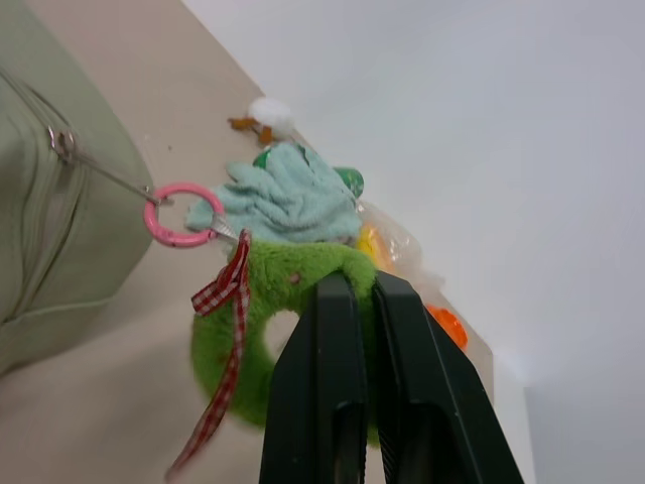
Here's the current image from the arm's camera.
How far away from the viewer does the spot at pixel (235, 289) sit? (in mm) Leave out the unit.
102
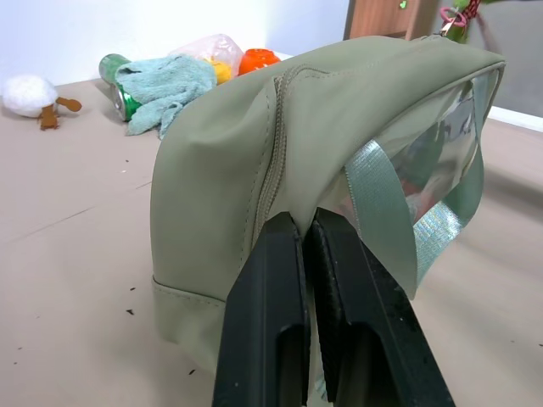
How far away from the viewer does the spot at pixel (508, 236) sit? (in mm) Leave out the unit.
304
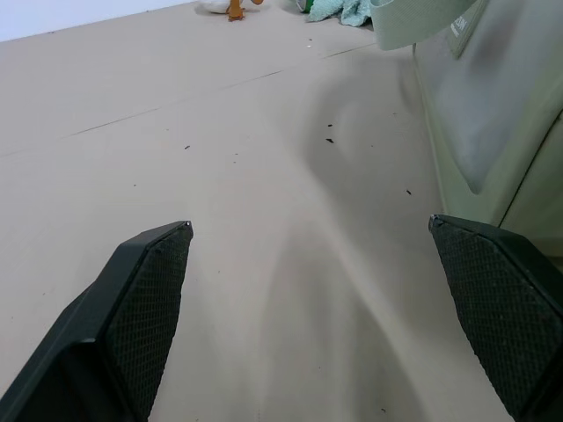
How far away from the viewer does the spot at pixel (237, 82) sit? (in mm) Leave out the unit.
302
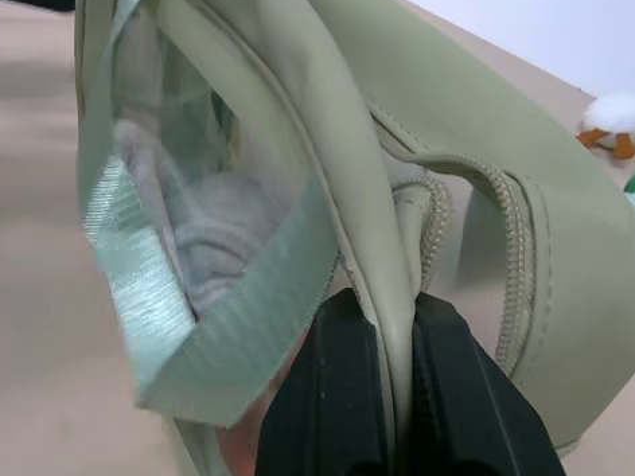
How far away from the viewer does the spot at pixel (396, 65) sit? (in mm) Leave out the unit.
121
